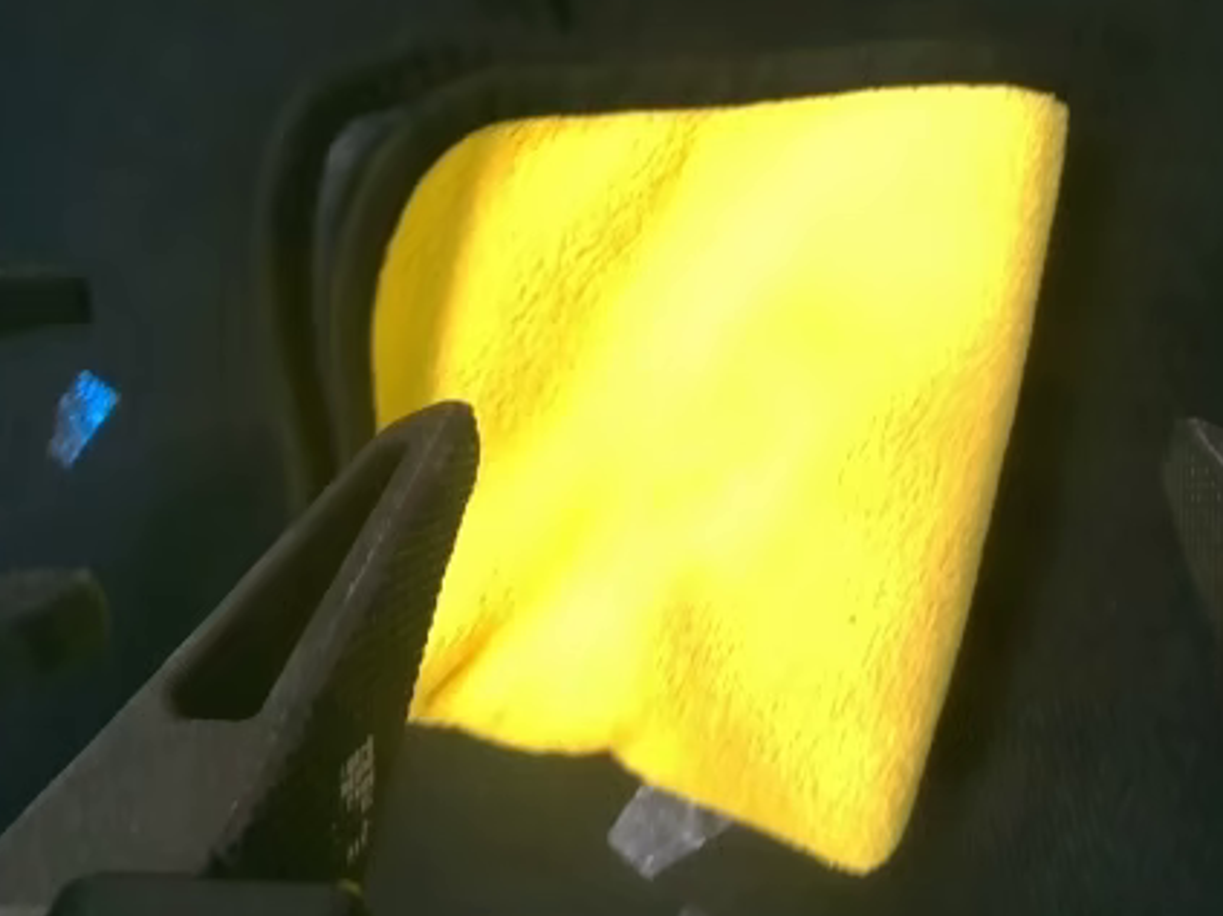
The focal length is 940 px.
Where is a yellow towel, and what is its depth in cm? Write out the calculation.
Pixel: (709, 290)
Endpoints: (613, 750), (745, 107)
Size in the image = sqrt((745 - 613)^2 + (750 - 107)^2) = 656 px
True size ≈ 14.1 cm
Distance = focal length * true size / size in the image = 940 * 14.1 / 656 = 20.2 cm
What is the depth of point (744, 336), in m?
0.20
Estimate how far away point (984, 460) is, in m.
0.19
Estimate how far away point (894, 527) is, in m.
0.19
